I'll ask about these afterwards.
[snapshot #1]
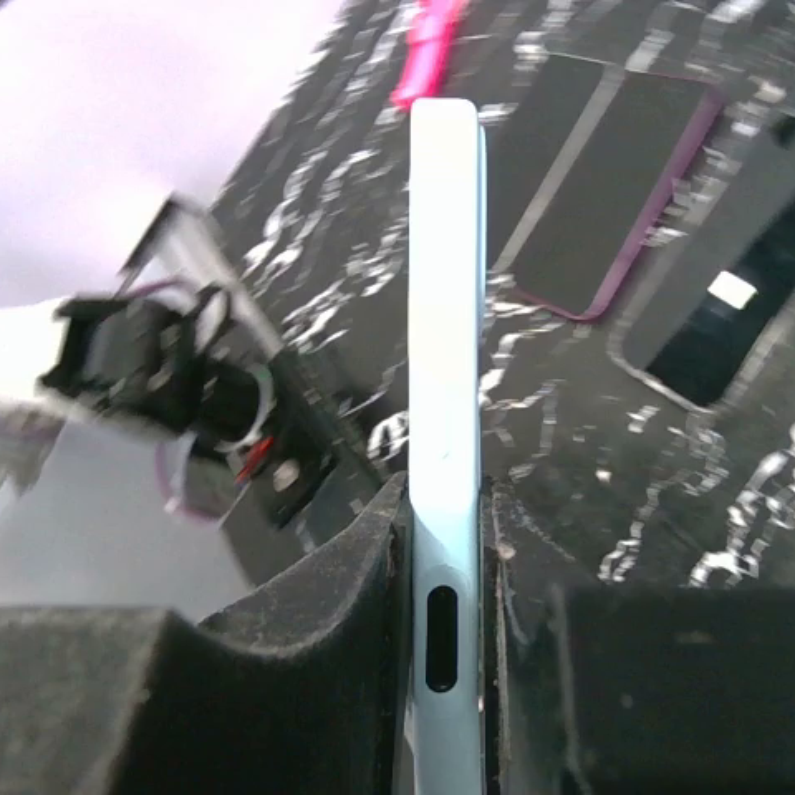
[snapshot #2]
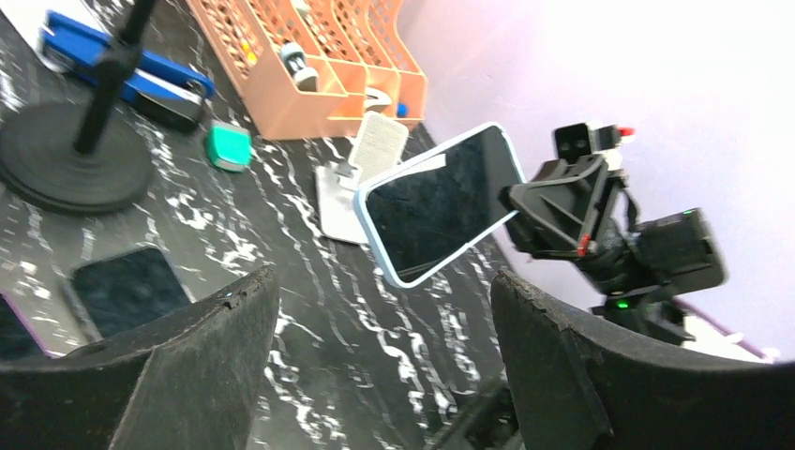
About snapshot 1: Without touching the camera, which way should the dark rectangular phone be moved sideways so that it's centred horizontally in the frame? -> left
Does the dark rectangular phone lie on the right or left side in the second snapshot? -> left
